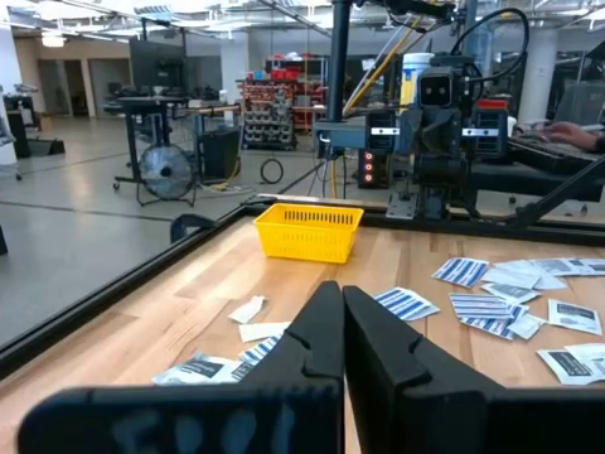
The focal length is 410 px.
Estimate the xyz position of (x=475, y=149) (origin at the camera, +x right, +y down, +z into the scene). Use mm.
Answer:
(326, -146, 761)

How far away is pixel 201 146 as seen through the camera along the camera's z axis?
137.15 inches

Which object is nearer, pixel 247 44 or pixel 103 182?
pixel 103 182

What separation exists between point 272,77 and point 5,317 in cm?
294.7

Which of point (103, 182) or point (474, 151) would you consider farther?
point (103, 182)

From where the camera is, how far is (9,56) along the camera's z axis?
4067 millimetres

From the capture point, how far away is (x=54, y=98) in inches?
175.48

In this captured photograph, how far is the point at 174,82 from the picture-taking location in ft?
11.247

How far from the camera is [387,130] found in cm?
68.6

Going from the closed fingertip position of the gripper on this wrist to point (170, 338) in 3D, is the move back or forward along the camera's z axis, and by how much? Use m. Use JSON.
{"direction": "forward", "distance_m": 0.372}

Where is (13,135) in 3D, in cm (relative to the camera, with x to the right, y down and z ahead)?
(-281.2, -88.9, 398.5)

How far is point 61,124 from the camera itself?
15.665 ft

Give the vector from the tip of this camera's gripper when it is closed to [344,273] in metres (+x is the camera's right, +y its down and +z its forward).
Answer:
(0.054, 0.052, 0.528)

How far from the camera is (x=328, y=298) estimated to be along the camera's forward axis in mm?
95

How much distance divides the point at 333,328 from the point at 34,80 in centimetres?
536.7

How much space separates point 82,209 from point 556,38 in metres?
4.034

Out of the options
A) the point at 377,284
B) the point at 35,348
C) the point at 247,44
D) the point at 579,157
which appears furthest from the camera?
the point at 247,44

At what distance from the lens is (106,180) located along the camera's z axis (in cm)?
376.5

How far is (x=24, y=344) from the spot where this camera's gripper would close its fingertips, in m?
0.462

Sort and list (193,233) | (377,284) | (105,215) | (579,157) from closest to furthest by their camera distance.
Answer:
(377,284), (193,233), (579,157), (105,215)

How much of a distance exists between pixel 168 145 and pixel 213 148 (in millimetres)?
372

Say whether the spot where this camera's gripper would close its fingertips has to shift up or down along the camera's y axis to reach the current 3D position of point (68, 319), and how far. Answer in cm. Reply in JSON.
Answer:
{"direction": "down", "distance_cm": 9.1}

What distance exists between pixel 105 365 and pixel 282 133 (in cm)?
381.4

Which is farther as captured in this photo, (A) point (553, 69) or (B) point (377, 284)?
(A) point (553, 69)

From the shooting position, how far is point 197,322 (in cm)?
51.1

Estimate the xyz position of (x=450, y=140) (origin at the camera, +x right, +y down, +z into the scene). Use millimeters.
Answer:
(245, -142, 669)

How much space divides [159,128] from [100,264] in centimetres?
142.2
